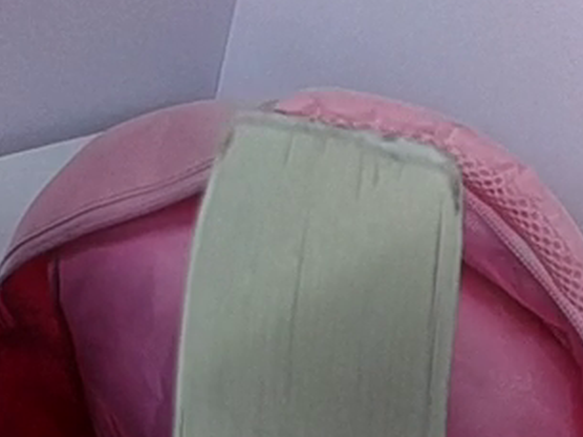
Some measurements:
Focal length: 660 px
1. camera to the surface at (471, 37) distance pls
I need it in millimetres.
Roughly 543 mm.
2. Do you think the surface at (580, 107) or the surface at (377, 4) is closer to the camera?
The surface at (580, 107).
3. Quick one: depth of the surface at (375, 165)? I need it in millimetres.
Roughly 63 mm from the viewpoint.
